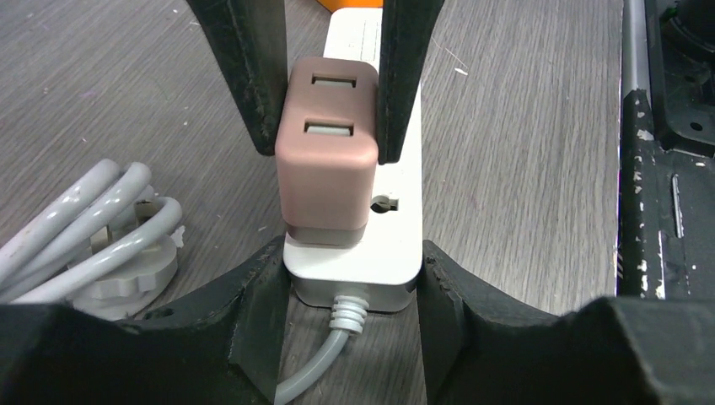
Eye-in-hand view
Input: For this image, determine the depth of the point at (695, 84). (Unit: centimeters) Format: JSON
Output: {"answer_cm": 21.6}
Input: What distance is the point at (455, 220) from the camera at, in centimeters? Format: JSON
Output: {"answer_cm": 17.3}
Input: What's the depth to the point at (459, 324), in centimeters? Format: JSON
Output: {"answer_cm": 8.2}
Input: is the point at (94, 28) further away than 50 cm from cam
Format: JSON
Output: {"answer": false}
